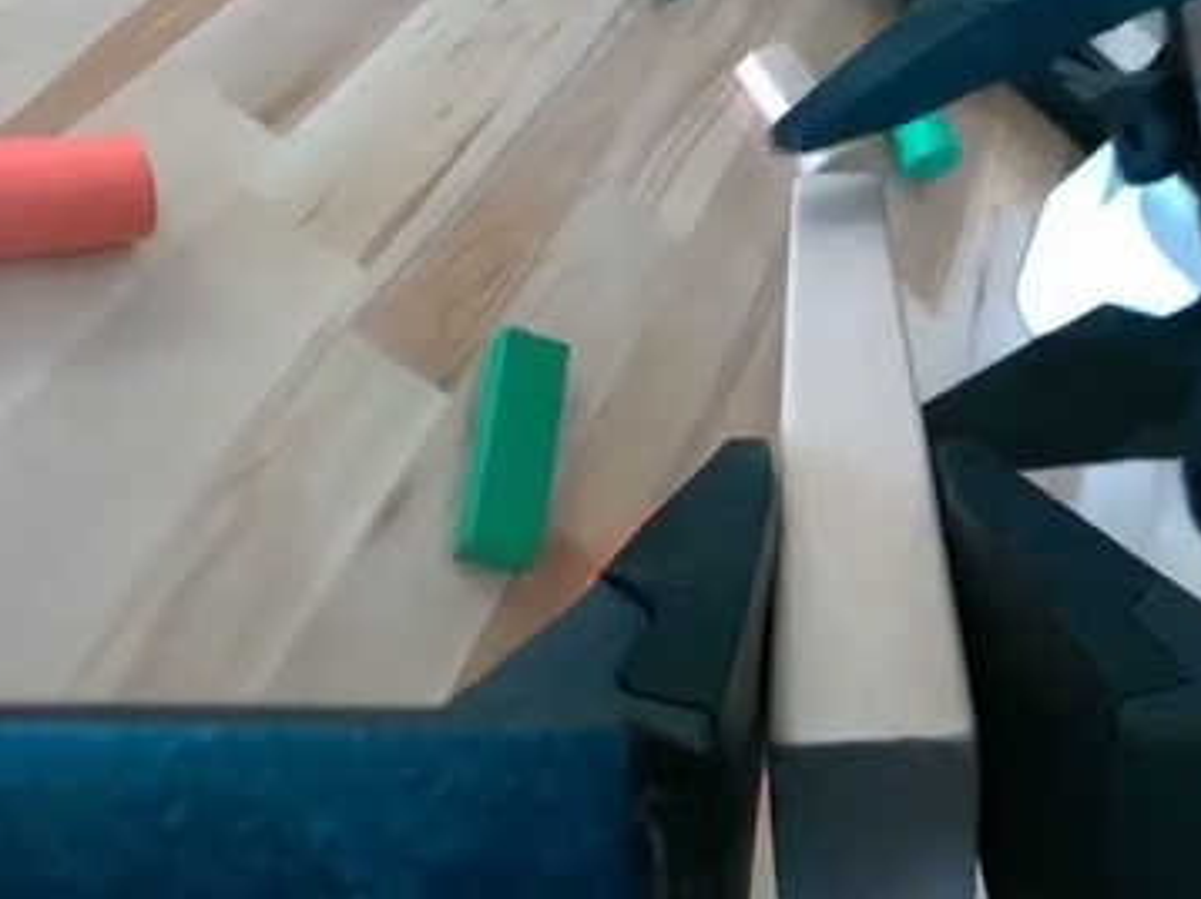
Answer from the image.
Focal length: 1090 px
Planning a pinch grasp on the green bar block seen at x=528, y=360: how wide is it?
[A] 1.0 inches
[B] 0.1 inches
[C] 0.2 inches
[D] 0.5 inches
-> [A] 1.0 inches
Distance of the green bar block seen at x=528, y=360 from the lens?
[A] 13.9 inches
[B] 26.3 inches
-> [A] 13.9 inches
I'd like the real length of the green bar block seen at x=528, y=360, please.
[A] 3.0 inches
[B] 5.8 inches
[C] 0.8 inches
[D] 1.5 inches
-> [A] 3.0 inches
